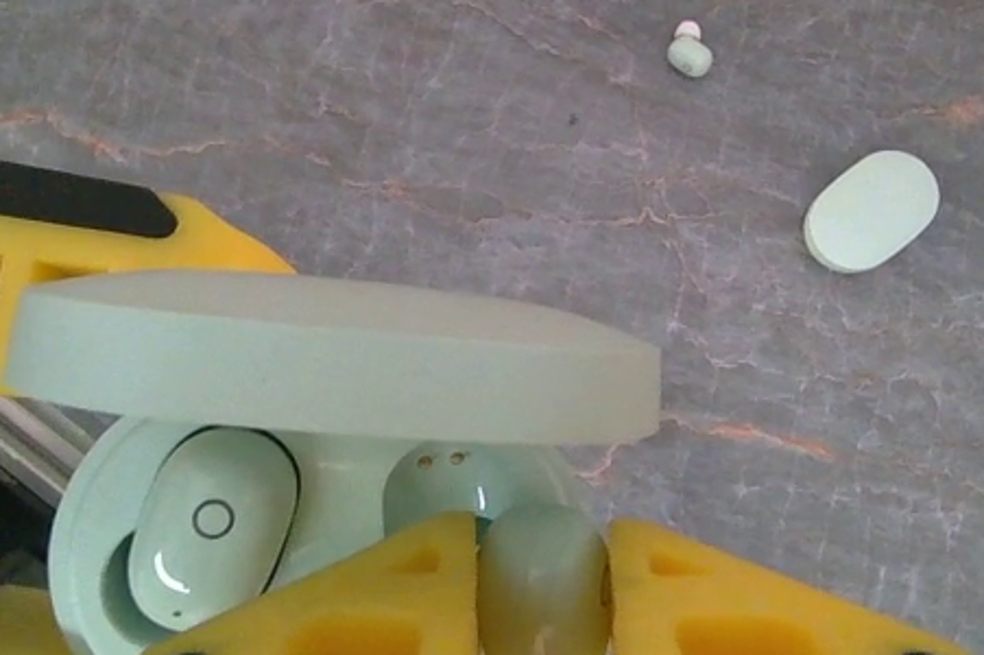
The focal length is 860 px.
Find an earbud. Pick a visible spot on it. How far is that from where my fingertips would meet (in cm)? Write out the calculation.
Where the fingertips would meet: pixel (553, 560), depth ≈ 9.3 cm
Earbud: pixel (223, 496), depth ≈ 8.9 cm
Forward = object depth - fingertip depth = 8.9 - 9.3 = -0.4 cm
Right of the fingertips ≈ -3.4 cm
Down from the fingertips ≈ -0.8 cm
Total distance = √(forward² + right² + down²) = √((-0.4)² + (-3.4)² + (-0.8)²) = 3.5 cm
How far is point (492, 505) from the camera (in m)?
0.095
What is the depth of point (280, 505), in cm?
9.1
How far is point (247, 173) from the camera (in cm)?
43.2
